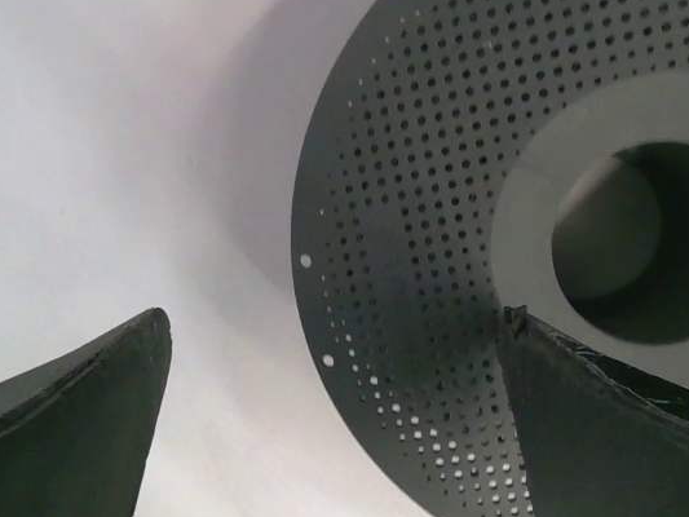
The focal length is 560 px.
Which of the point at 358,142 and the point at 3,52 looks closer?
the point at 358,142

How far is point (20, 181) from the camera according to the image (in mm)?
233

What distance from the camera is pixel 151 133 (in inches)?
8.85

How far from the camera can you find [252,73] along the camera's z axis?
0.217 meters

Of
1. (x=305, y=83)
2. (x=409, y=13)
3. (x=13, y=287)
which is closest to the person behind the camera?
(x=409, y=13)

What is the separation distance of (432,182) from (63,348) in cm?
18.3

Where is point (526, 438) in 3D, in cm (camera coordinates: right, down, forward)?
(4.2, 4.1, 12.8)

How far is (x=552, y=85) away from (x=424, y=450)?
0.348 ft

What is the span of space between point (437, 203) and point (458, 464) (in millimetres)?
75

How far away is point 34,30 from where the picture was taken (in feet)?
0.734

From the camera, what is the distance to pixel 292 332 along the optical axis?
230mm

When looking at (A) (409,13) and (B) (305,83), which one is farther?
(B) (305,83)

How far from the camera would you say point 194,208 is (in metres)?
0.227

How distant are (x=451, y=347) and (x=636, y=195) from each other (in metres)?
0.106

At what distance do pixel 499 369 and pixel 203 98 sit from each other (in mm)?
152

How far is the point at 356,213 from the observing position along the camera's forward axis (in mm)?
153

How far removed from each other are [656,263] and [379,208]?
12.0 centimetres

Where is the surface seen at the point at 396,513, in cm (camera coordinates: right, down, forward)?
(2.2, 10.8, 23.6)

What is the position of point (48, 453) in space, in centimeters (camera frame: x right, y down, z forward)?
(-4.7, 3.1, 8.7)

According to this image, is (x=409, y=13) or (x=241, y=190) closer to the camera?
(x=409, y=13)

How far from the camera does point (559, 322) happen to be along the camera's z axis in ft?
0.503

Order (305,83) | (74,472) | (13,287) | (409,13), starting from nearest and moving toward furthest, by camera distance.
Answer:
1. (74,472)
2. (409,13)
3. (305,83)
4. (13,287)

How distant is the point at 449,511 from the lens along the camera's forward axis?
0.532 ft
